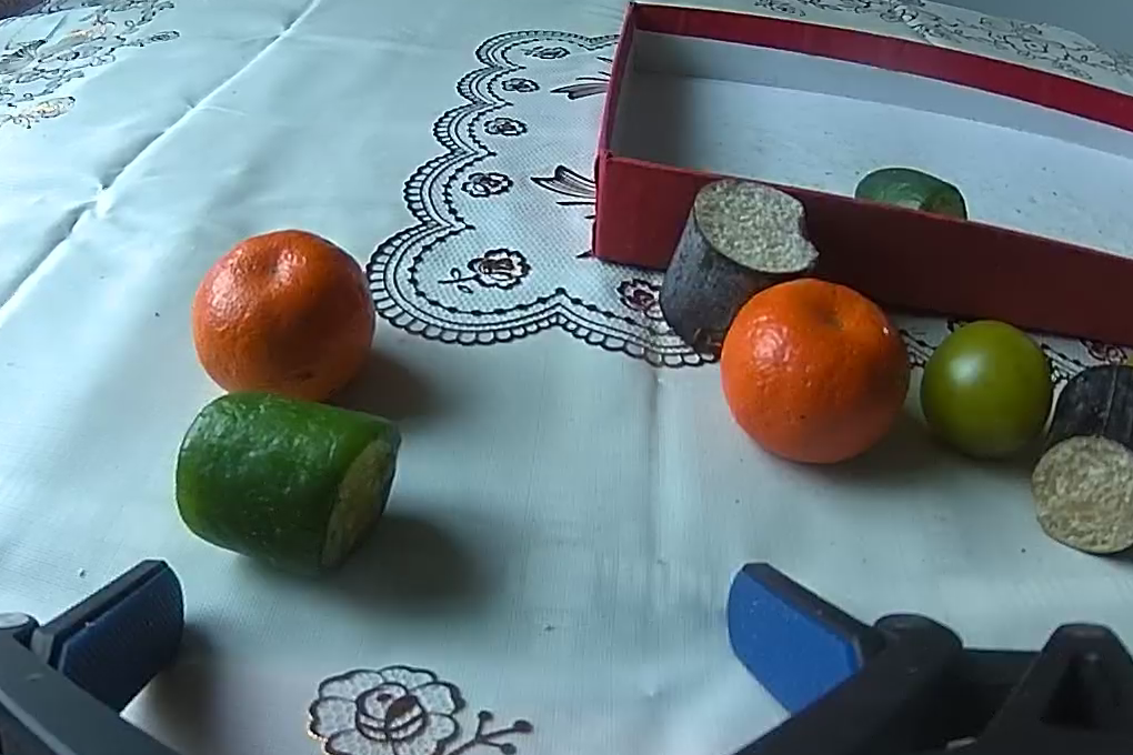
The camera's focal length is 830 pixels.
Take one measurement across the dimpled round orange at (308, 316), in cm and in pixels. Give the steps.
Real span ~ 4.4 cm
Edge pixels: (192, 302), (374, 324)
Span in pixels = sqrt((374 - 192)**2 + (324 - 302)**2) = 183 px
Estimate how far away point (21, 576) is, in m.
0.158
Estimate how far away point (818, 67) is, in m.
0.347
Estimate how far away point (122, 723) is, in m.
0.074
